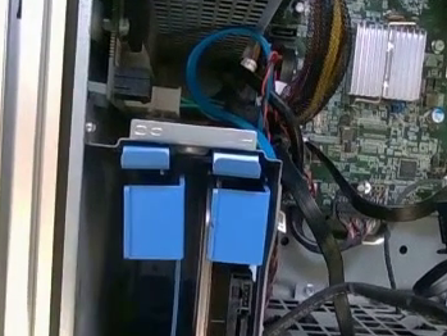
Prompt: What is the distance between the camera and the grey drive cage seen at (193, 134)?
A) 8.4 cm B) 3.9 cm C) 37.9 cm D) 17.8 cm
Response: D

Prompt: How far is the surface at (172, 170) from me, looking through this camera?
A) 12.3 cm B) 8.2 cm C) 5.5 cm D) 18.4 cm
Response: D

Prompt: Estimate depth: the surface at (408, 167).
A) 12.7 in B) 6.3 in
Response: A

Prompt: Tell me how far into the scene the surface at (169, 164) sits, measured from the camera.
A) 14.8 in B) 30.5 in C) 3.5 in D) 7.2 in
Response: D

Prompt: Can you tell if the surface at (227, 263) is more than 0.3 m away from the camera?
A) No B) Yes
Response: A

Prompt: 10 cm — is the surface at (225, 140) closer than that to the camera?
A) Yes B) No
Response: B

